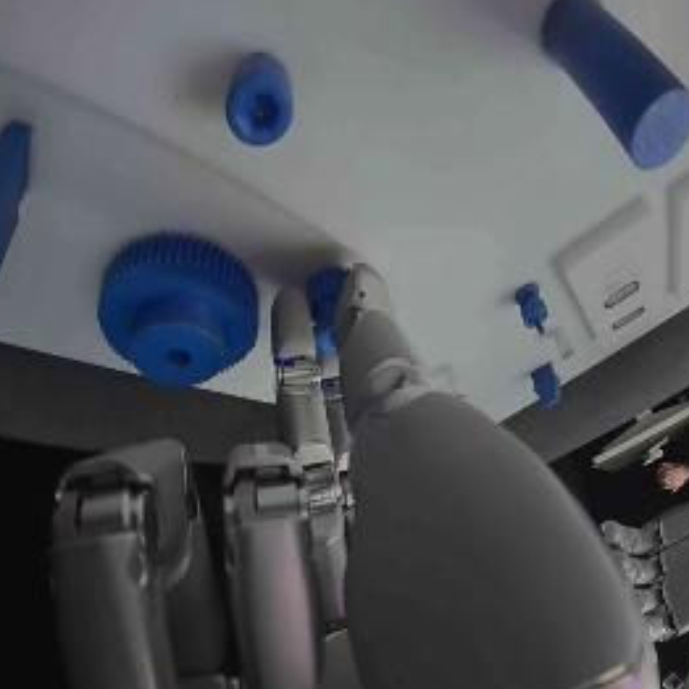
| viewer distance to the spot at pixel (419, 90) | 8 centimeters |
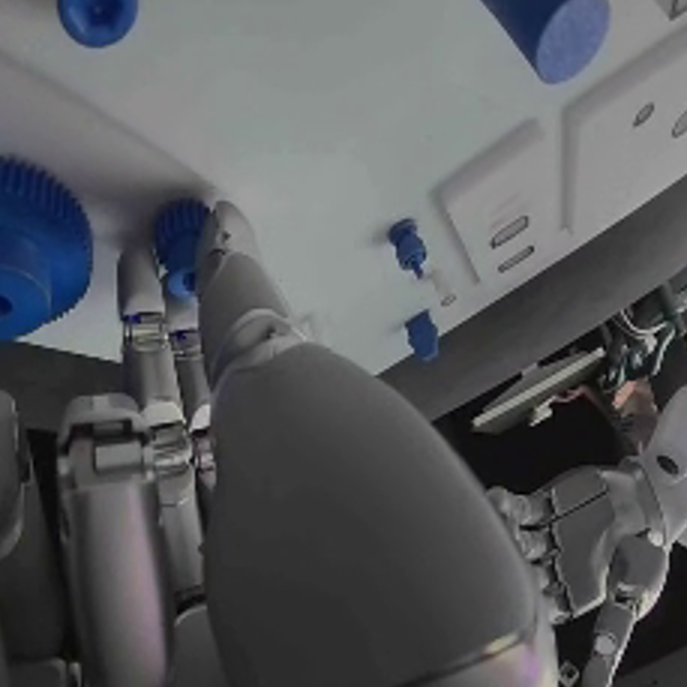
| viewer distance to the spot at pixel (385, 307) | 25 centimeters |
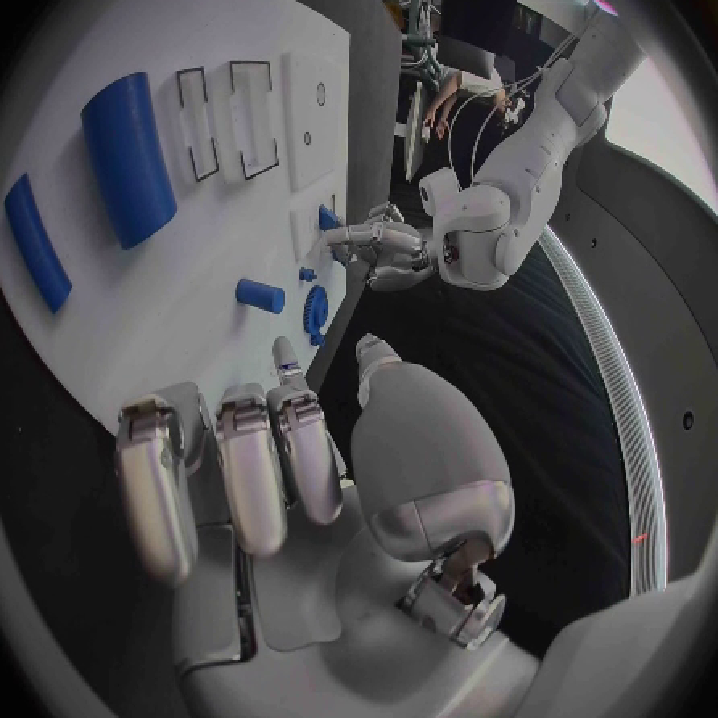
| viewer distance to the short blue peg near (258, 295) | 14 centimeters |
